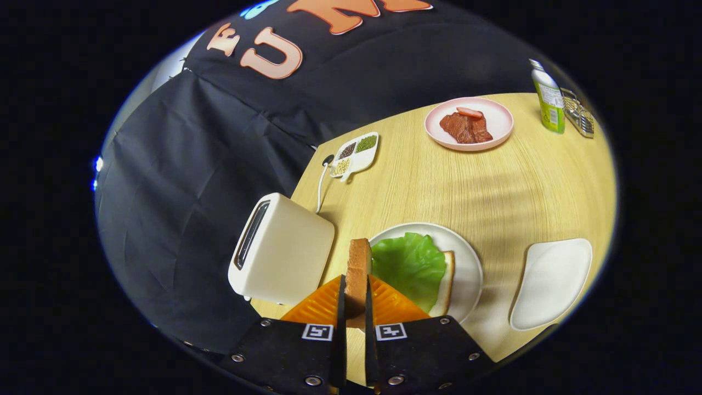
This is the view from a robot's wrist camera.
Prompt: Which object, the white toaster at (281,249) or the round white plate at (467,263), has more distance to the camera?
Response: The white toaster.

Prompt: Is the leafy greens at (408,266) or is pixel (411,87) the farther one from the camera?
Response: Pixel (411,87).

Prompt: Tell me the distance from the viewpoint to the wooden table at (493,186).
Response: Approximately 21.7 cm.

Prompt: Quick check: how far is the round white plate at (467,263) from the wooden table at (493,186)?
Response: Approximately 14.4 cm.

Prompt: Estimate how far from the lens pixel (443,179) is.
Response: Approximately 28.7 cm.

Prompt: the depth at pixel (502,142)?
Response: Approximately 23.0 cm.

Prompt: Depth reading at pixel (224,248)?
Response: Approximately 70.7 cm.

